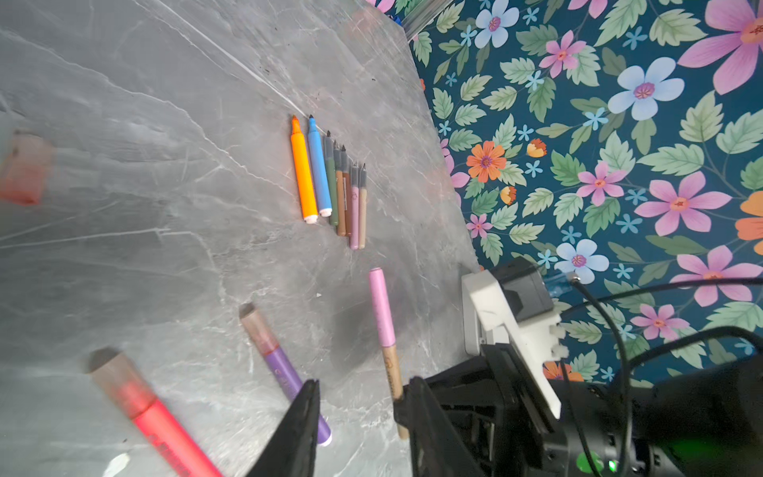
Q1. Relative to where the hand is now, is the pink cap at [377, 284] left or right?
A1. right

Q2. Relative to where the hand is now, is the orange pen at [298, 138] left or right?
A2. left

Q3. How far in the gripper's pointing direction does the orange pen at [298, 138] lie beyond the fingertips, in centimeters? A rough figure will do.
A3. 26 cm

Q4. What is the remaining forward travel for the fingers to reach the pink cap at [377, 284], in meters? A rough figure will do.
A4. 0.11 m

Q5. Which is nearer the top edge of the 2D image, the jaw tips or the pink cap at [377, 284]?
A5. the pink cap at [377, 284]

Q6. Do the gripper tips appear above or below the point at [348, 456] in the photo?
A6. above

